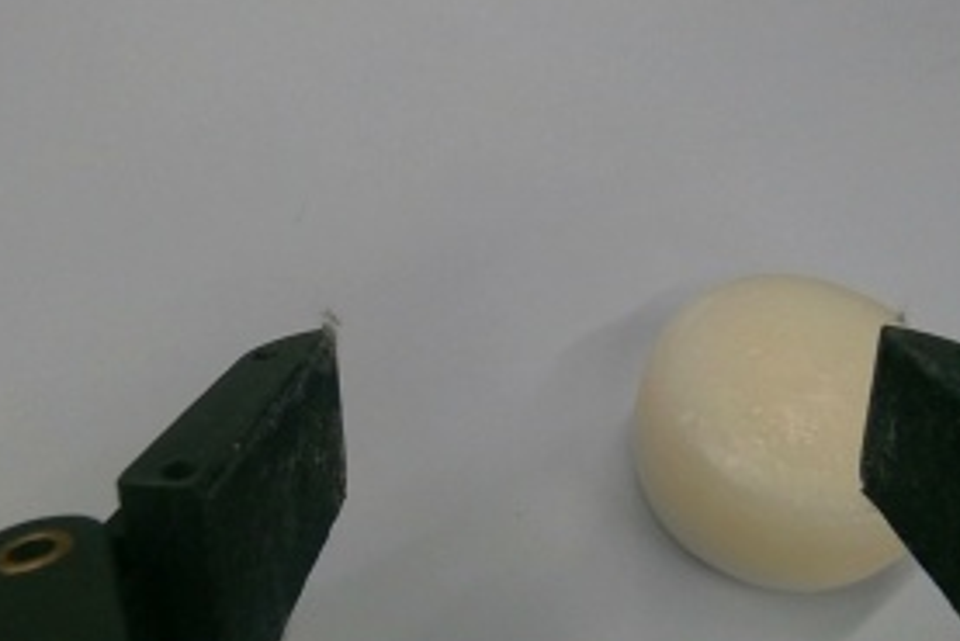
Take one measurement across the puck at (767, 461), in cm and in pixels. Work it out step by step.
True span ≈ 6.6 cm
Endpoints: (765, 275), (770, 587)
Apparent span = √((770 - 765)² + (587 - 275)²) = 312 px
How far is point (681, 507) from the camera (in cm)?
14.8
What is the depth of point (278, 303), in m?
0.202
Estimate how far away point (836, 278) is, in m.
0.215
